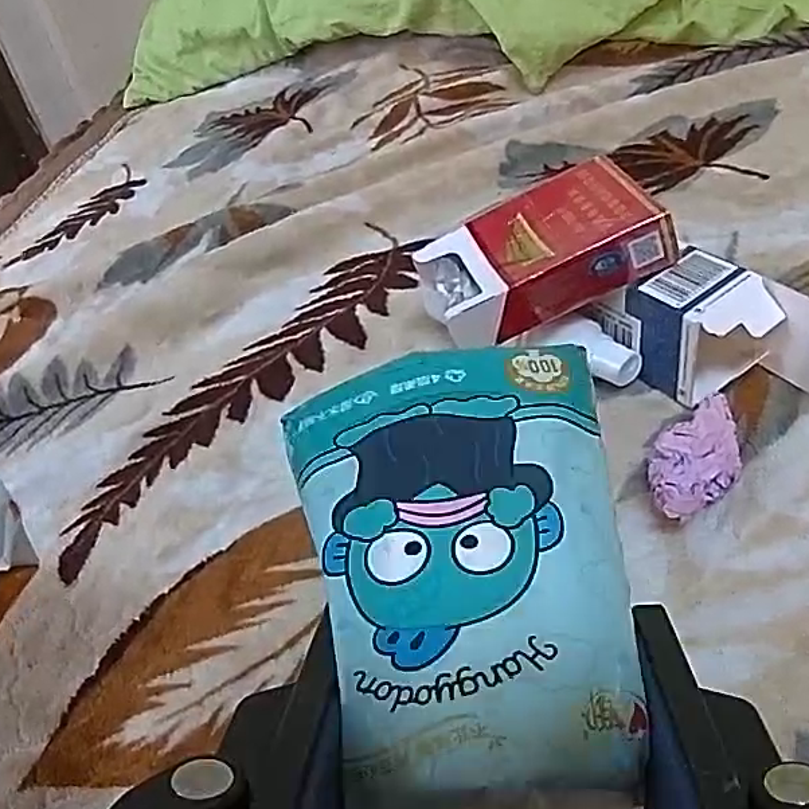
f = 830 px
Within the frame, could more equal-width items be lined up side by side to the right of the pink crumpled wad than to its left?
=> no
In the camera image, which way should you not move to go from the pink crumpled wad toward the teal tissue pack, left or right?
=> right
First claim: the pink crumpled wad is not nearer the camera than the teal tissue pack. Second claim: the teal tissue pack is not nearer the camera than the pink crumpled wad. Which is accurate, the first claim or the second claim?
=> the first claim
